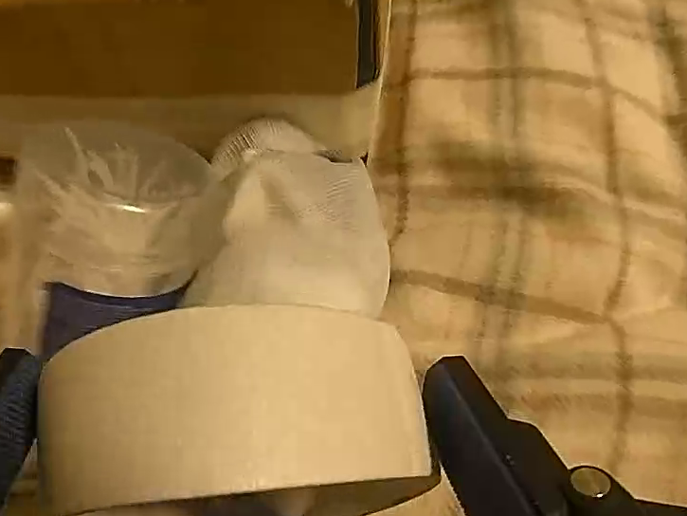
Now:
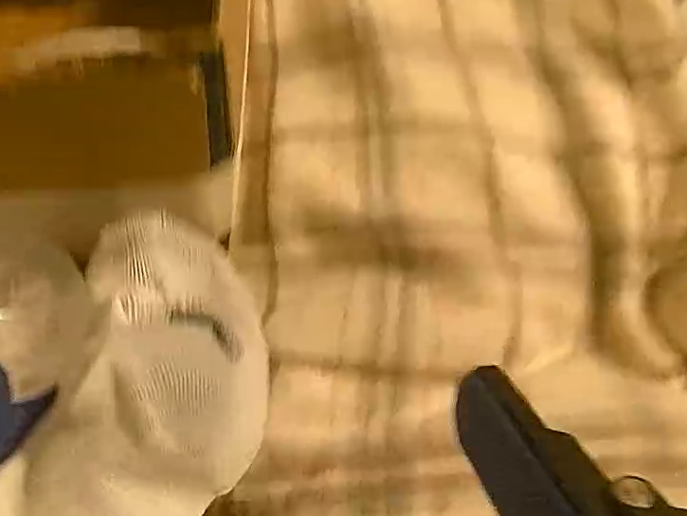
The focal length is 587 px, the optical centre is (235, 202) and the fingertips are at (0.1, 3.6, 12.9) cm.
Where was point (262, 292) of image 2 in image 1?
[392, 215]
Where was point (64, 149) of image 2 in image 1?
[224, 56]
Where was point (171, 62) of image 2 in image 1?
out of view
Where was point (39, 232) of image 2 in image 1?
[185, 138]
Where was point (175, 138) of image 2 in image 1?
[326, 56]
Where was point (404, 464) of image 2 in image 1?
[509, 382]
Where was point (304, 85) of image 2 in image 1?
[441, 30]
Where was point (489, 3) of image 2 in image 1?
out of view
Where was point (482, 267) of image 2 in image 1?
[597, 214]
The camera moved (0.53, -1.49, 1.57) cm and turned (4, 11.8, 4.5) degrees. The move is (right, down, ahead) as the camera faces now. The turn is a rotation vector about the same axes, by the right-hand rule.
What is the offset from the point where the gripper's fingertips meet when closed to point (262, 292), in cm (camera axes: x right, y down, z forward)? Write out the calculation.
In image 1: (392, 215)
Lens distortion: small
With the camera's turn undone = (392, 215) rotated by (-4, -11.8, -4.5) degrees = (270, 248)
Shift in y = 248 - 292 = -44 px
Pixels from centre = 248 - 202 = 46 px
Depth = (focal length * move down - pixels from centre * move ahead) / shift = (587 * (-1.49) - 46 * 1.57) / (-44) = (-874.63 - 72.22) / (-44) = -946.85 / (-44) = 21.5 cm
Right of the camera = (x - centre x) * depth / focal length = (262 - 235) * 21.5 / 587 = 1.0 cm
Down from the camera = (y - centre y) * depth / focal length = (292 - 202) * 21.5 / 587 = 3.3 cm
Offset = (right, down, depth) - fingertips = (1.0, 3.3, 21.5) - (0.1, 3.6, 12.9) = (0.9, -0.3, 8.6) cm
Between the fingers? no
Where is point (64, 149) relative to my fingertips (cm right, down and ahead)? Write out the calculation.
In image 1: (224, 56)
Lens distortion: small
With the camera's turn undone = (224, 56) rotated by (-4, -11.8, -4.5) degrees = (92, 102)
Shift in y = 102 - 149 = -47 px
Pixels from centre = 102 - 202 = -100 px
Depth = (focal length * move down - pixels from centre * move ahead) / shift = (587 * (-1.49) - (-100) * 1.57) / (-47) = (-874.63 - (-157)) / (-47) = -717.63 / (-47) = 15.3 cm
Right of the camera = (x - centre x) * depth / focal length = (64 - 235) * 15.3 / 587 = -4.5 cm
Down from the camera = (y - centre y) * depth / focal length = (149 - 202) * 15.3 / 587 = -1.4 cm
Offset = (right, down, depth) - fingertips = (-4.5, -1.4, 15.3) - (0.1, 3.6, 12.9) = (-4.6, -5.0, 2.4) cm
Between the fingers? no
